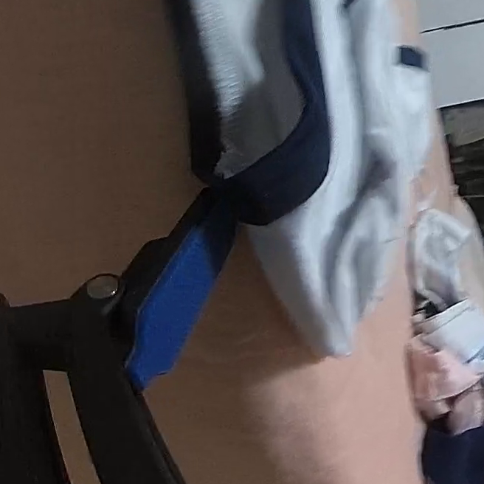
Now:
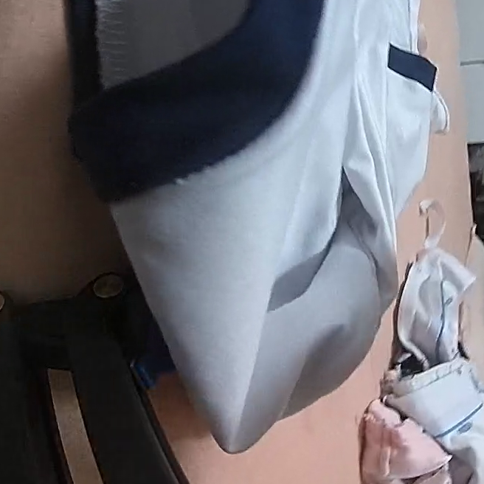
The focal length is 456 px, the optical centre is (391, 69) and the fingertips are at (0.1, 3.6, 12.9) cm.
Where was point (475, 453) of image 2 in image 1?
out of view
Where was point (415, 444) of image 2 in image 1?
[452, 367]
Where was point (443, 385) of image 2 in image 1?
[462, 320]
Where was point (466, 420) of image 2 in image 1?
out of view
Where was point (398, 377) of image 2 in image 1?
[423, 319]
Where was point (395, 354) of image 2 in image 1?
[416, 302]
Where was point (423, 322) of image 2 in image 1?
[434, 271]
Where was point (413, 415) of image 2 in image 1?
[444, 346]
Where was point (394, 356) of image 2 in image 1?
[415, 304]
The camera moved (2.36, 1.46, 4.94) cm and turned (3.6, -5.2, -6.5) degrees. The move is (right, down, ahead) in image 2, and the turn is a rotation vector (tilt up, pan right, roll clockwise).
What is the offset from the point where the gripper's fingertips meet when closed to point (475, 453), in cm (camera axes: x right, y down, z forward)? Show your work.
Same point in image 1: out of view, so can't triangulate
Depth by eye: about 19.8 cm
Right of the camera: about 5.1 cm
Down from the camera: about 23.1 cm
From the fingertips = (right, down, depth) - fingertips = (5.1, 23.1, 19.8) - (0.1, 3.6, 12.9) = (5.0, 19.5, 6.9) cm
Would the fingertips close on that exact spot? no
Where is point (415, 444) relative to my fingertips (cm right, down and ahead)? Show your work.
Same point in image 1: (452, 367)
Lens distortion: large, but it has little effect on this depth
Corrected for the turn = (452, 367) rotated by (-3.6, 5.2, 6.5) degrees = (460, 422)
Shift in x = 460 - 415 = 45 px
Pixels from centre = 460 - 391 = 69 px
Depth = (focal length * move right - pixels from centre * move ahead) / shift = (456 * 2.36 - 69 * 4.94) / 45 = (1076.16 - 340.86) / 45 = 735.3 / 45 = 16.3 cm
Right of the camera: about 1.2 cm
Down from the camera: about 18.0 cm
From the fingertips = (right, down, depth) - fingertips = (1.2, 18.0, 16.3) - (0.1, 3.6, 12.9) = (1.1, 14.4, 3.4) cm
Would the fingertips close on that exact spot? no
